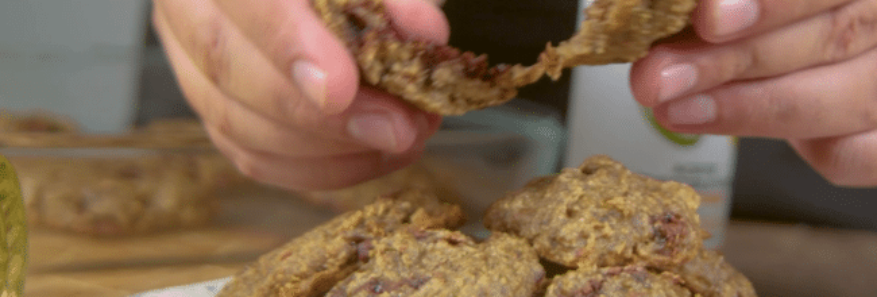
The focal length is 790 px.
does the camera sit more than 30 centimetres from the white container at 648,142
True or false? true
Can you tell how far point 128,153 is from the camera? Approximately 41 centimetres.
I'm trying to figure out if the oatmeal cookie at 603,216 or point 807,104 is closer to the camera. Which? Should be the oatmeal cookie at 603,216.
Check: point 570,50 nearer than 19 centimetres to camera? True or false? false
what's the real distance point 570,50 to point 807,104 I get 12 centimetres.
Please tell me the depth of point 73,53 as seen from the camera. Maybe 53 centimetres.
